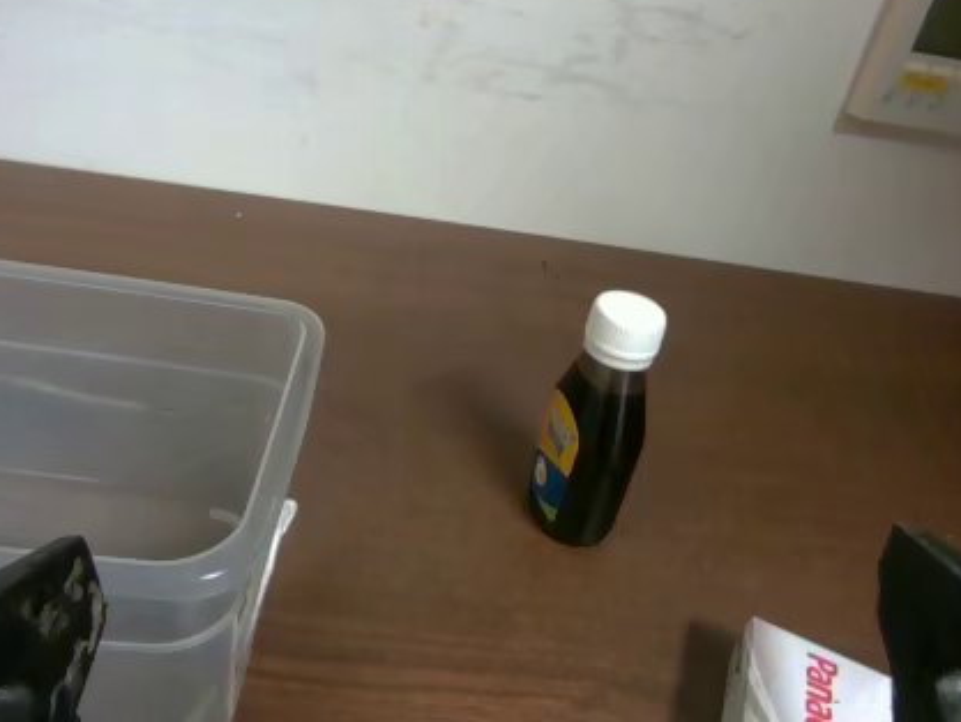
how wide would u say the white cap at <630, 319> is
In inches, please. Approximately 1.2 in.
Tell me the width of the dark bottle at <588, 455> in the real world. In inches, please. Approximately 1.6 in.
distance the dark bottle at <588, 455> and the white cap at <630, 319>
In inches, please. Approximately 2.4 in.
